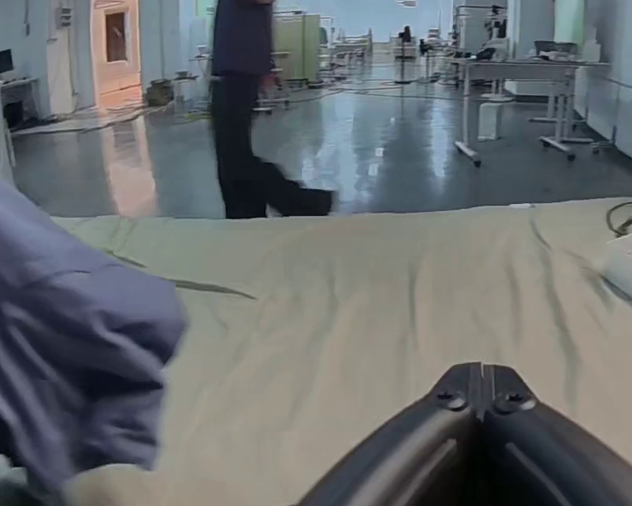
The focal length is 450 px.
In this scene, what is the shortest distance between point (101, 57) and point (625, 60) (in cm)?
763.6

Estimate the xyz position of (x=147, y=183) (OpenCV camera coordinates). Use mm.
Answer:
(-1308, -472, 3347)

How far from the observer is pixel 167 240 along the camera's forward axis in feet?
3.205

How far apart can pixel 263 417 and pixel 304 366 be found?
94 millimetres

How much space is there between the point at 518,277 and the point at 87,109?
7.913 m

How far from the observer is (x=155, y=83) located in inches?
262.29

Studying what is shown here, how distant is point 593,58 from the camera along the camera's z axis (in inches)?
110.94

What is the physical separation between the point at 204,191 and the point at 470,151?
187.6 cm

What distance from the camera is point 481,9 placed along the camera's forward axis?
5.644m

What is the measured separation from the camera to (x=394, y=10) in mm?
6207

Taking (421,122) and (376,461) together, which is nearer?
(376,461)

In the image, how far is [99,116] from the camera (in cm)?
631.7

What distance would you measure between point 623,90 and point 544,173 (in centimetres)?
103.9

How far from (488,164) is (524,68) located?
756 millimetres

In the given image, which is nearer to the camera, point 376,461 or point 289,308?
point 376,461

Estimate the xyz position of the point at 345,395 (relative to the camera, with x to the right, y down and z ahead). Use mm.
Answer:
(27, 165, 517)

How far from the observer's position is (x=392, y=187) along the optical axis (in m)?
2.691

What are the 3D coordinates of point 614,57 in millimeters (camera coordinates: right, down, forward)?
(2289, -1540, 2738)

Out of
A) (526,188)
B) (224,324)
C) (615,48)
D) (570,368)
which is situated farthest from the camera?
(615,48)

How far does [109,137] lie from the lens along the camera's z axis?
503.8 centimetres

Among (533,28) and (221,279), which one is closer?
(221,279)

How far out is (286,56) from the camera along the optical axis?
6357 mm

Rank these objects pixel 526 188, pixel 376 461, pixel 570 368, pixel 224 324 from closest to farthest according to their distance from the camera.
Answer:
pixel 376 461 < pixel 570 368 < pixel 224 324 < pixel 526 188
